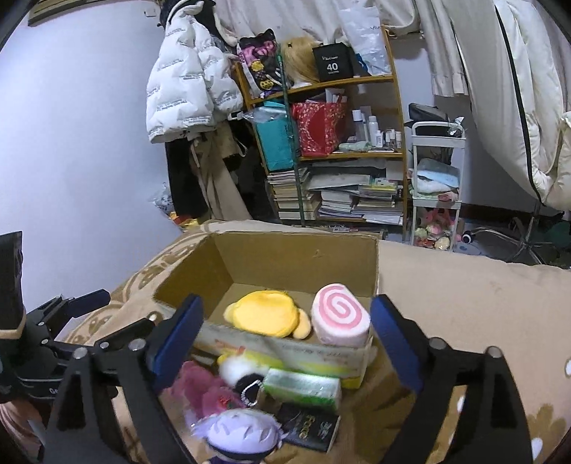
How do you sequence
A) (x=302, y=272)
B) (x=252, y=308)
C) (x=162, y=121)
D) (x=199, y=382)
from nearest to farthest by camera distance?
(x=199, y=382) < (x=252, y=308) < (x=302, y=272) < (x=162, y=121)

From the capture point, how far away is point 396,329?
78 millimetres

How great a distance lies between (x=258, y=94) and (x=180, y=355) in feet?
3.627

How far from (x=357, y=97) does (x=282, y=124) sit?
0.447 m

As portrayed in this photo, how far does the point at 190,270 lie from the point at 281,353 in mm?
184

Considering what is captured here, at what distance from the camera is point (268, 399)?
0.207 m

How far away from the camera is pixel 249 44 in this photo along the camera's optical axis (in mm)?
746

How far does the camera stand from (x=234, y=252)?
34.2 centimetres

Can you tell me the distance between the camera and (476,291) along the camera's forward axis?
24.9 cm

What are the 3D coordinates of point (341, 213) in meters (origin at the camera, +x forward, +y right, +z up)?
(1.104, 0.276, 0.093)

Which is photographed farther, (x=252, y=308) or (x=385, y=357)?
(x=252, y=308)

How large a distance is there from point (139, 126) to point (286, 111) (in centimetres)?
87.4

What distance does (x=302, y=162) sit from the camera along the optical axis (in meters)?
1.089

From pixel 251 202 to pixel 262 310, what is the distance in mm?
1090

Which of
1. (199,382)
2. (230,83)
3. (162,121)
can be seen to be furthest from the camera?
(230,83)

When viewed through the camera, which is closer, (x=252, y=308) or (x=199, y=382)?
(x=199, y=382)

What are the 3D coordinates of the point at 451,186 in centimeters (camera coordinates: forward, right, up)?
(64.9, 59.5, 16.6)

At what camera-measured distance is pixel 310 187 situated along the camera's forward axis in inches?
43.62

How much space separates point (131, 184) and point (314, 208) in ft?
3.419

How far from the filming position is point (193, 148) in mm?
1029

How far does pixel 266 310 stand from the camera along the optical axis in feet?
0.903

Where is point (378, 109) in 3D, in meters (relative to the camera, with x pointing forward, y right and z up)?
(0.915, 0.444, 0.588)

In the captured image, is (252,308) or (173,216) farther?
(173,216)
